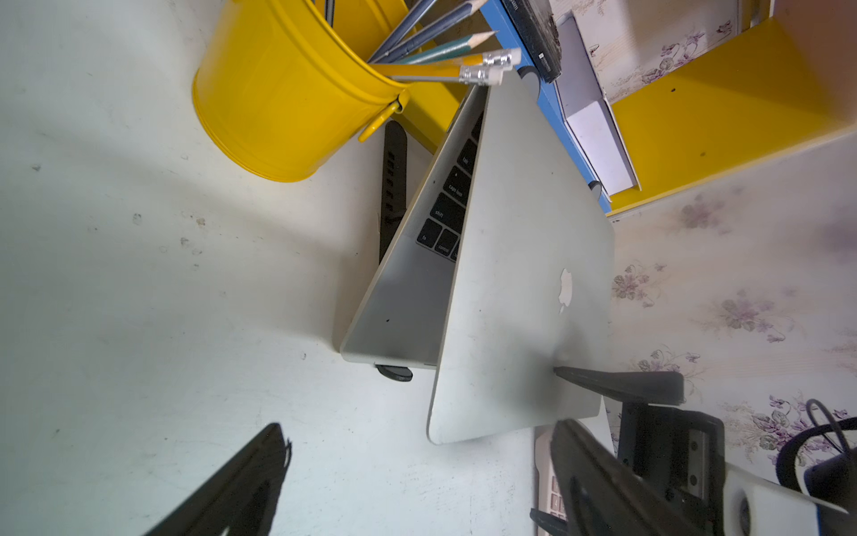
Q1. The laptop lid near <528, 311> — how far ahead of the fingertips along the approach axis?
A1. The laptop lid near <528, 311> is 4.4 inches ahead.

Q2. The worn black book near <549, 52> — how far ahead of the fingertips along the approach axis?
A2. The worn black book near <549, 52> is 11.4 inches ahead.

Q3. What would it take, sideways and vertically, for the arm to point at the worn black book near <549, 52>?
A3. About 4.9 inches right and 5.1 inches up.

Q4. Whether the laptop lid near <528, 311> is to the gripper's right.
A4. yes

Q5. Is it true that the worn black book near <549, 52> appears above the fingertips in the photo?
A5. Yes.

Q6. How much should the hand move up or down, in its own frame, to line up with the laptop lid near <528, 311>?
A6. The up/down move of the end effector in its own frame that lines it up with the laptop lid near <528, 311> is 1.3 inches down.

